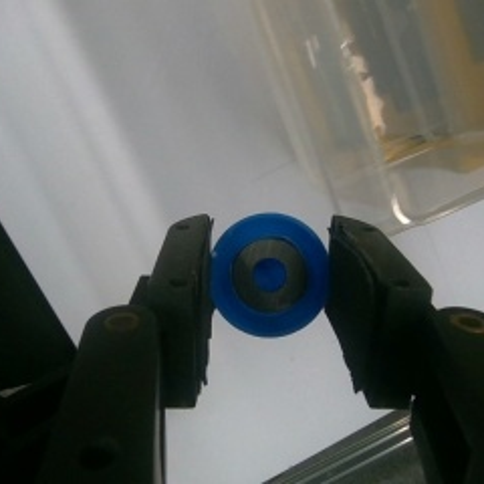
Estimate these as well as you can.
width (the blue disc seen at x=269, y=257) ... 2.4 centimeters
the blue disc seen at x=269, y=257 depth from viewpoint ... 9.0 centimeters
